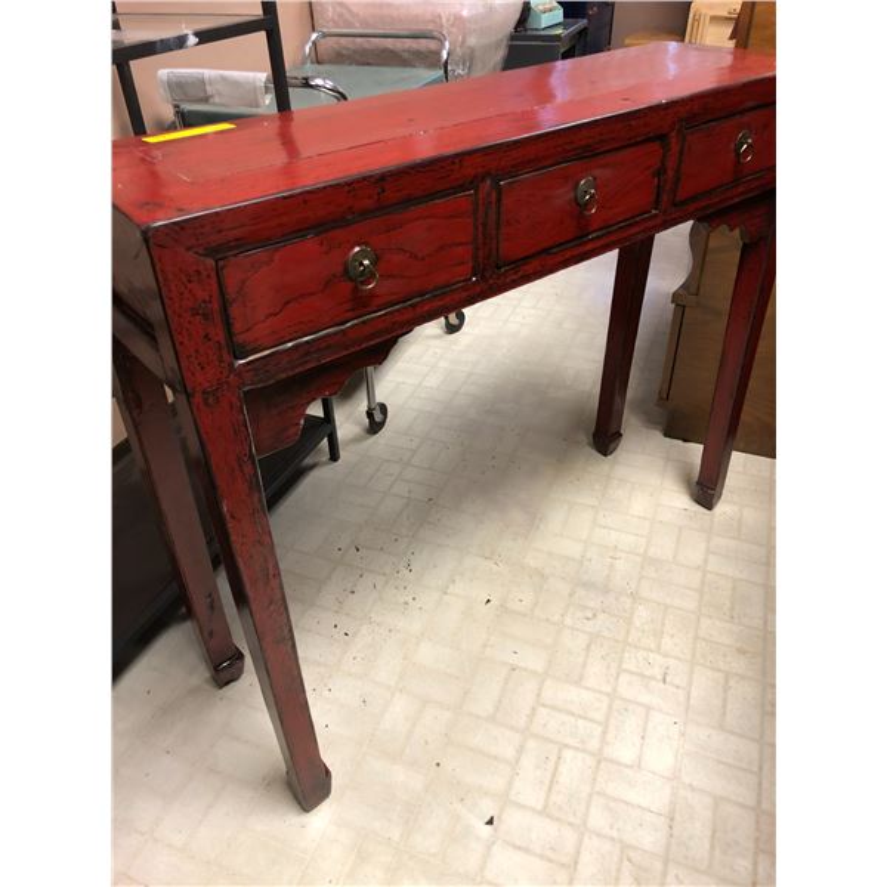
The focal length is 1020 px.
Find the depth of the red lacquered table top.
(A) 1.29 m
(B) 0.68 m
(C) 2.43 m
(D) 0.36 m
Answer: A
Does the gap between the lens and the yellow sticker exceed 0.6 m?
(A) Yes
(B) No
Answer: A
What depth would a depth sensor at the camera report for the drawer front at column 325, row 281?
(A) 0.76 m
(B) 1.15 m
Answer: B
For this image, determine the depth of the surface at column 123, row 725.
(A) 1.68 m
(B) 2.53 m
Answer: A
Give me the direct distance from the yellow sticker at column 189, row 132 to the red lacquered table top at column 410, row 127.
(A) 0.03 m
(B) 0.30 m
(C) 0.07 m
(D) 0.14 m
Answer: B
